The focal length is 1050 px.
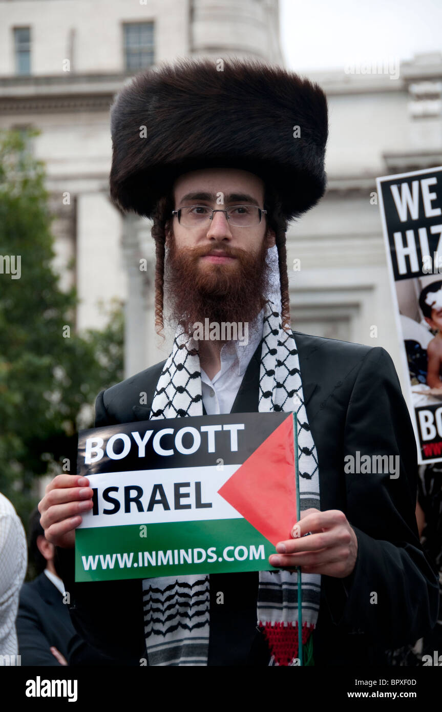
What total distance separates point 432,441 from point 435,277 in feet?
1.95

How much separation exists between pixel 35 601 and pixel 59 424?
62.1ft

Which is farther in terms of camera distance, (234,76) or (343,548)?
(234,76)

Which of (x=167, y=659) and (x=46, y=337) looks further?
(x=46, y=337)

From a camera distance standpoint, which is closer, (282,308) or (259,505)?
(259,505)

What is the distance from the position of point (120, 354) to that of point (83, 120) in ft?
40.9

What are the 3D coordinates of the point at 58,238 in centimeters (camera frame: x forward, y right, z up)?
(3581, -555, 400)

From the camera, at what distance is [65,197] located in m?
4.37

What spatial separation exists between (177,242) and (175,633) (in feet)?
3.40

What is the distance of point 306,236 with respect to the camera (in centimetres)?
1892

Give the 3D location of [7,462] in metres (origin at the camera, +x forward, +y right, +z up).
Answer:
(19.84, -4.02, -2.01)

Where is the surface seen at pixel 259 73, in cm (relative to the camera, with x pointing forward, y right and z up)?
(292, 11, 78)

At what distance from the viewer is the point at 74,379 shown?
80.9 ft

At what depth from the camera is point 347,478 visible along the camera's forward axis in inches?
103

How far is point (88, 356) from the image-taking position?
24906 millimetres

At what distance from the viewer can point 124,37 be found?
124ft

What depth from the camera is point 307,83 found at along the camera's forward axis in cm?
298

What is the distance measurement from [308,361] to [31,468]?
21.0 meters

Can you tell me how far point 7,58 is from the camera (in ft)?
127

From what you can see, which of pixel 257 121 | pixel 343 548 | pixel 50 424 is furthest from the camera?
pixel 50 424

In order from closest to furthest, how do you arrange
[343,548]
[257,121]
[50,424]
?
[343,548] → [257,121] → [50,424]

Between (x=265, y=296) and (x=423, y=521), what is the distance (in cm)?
161

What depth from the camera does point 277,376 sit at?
2795 mm
